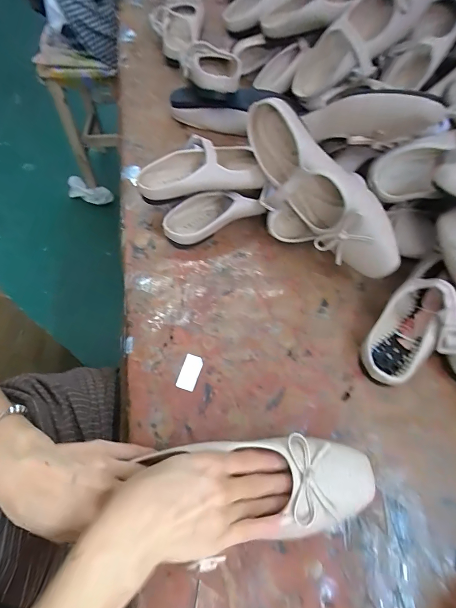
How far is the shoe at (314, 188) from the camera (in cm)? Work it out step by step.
Opposite edges: (247, 114), (399, 266)
Actual size across the view ≈ 25.4 cm
Size in pixels = √((399 - 247)² + (266 - 114)²) = 215 px
Focal length ≈ 340 px
Depth = focal length · actual size / size in pixels = 340 · 25.4 / 215 = 40.2 cm
